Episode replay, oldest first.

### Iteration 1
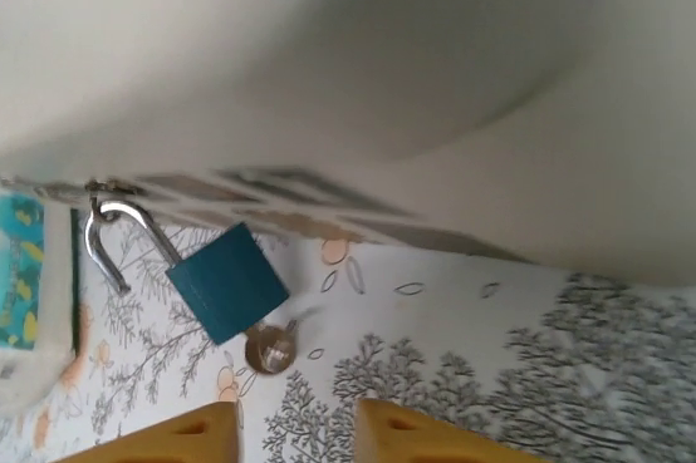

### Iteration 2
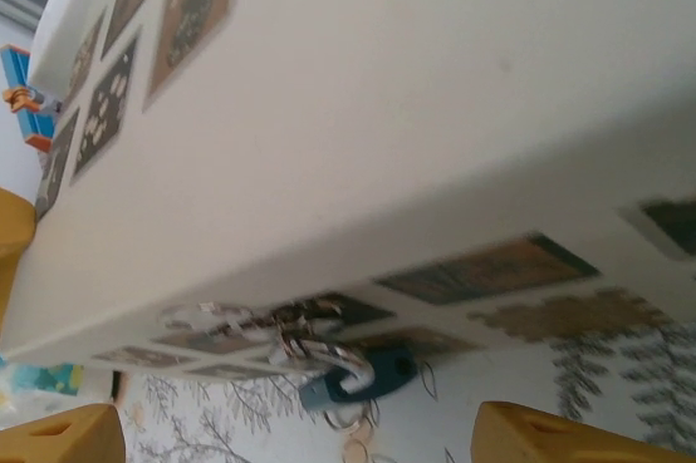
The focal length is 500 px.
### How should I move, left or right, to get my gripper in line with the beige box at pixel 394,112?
right

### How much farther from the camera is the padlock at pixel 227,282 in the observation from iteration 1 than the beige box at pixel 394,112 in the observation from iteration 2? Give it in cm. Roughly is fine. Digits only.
8

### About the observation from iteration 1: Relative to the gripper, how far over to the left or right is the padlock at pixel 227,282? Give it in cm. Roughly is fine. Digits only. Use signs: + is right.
-2

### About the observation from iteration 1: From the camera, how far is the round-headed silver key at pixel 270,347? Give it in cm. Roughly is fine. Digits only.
15

